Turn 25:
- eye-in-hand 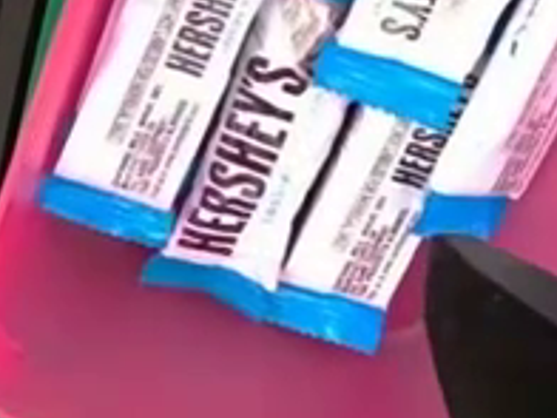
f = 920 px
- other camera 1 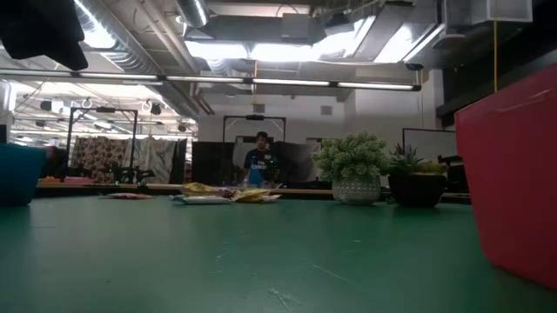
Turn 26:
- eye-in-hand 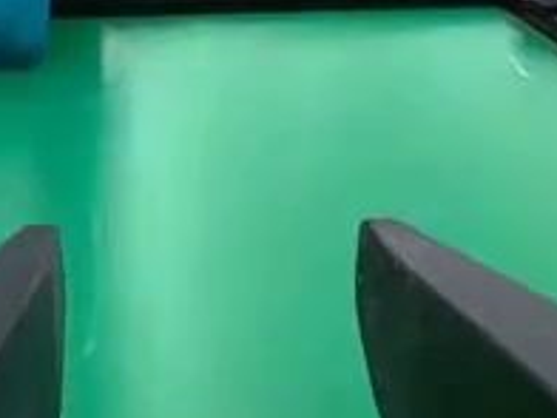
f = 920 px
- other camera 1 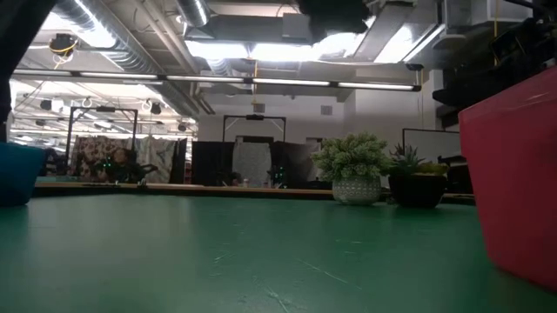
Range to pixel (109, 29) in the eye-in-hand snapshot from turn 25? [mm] 190
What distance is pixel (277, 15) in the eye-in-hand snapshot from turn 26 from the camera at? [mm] 794
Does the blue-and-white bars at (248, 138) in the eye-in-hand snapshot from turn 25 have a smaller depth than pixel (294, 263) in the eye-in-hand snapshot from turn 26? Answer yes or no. yes
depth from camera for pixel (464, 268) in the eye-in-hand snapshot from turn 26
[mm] 96
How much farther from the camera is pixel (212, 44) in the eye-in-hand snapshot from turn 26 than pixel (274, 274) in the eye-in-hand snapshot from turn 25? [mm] 485
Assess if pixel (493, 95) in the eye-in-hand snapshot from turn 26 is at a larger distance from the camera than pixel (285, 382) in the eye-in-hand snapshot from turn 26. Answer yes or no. yes
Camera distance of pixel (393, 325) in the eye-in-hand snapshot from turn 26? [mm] 98
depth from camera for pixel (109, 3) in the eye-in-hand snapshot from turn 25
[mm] 186
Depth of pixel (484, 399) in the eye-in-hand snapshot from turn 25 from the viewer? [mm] 101
